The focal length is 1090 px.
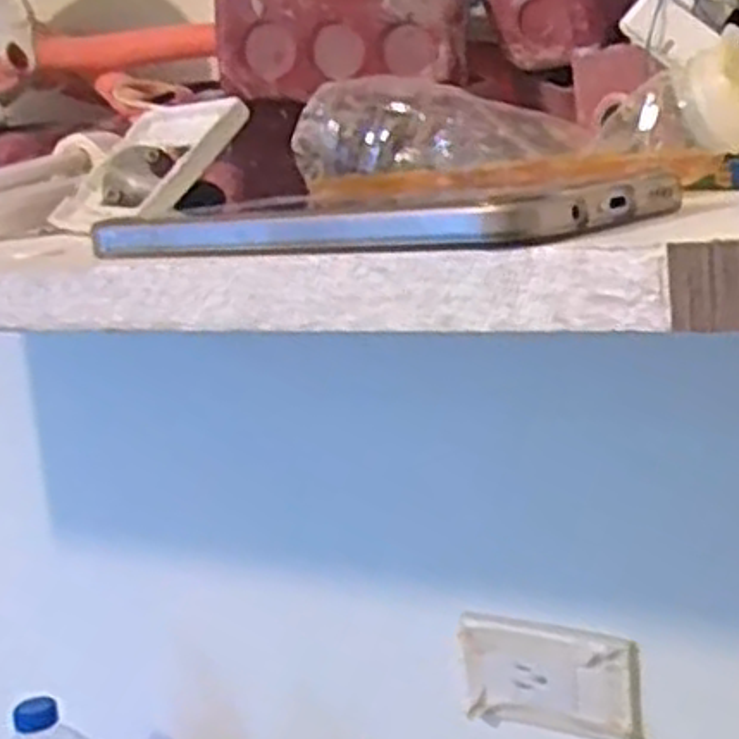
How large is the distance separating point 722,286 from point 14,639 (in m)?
1.573

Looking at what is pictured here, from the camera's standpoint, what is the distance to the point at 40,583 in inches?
62.70

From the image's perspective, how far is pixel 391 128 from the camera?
38.3 centimetres

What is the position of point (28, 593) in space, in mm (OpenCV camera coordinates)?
(-483, 317, 1607)

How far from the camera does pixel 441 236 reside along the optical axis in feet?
0.828

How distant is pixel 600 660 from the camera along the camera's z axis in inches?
26.57

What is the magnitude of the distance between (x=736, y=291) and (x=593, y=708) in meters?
0.544

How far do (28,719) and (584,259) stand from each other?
2.384ft

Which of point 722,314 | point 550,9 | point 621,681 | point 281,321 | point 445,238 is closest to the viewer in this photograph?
point 722,314

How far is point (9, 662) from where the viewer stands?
5.345ft

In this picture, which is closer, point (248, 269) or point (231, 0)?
point (248, 269)

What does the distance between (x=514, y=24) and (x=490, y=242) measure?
0.216 m

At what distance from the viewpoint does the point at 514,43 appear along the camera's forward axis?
0.433 metres

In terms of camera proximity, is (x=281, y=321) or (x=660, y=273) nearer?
(x=660, y=273)

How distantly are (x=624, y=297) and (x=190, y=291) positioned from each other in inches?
4.78

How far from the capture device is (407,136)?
1.257 feet

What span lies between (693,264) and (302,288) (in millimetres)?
101

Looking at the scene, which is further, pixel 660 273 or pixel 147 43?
pixel 147 43

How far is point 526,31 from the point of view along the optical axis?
16.90 inches

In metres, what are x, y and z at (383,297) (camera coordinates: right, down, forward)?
(0.003, -0.017, 0.262)

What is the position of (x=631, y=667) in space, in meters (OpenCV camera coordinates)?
(0.163, 0.185, 0.681)

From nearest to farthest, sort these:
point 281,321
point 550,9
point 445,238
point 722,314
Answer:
1. point 722,314
2. point 445,238
3. point 281,321
4. point 550,9

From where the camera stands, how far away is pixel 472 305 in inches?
9.73
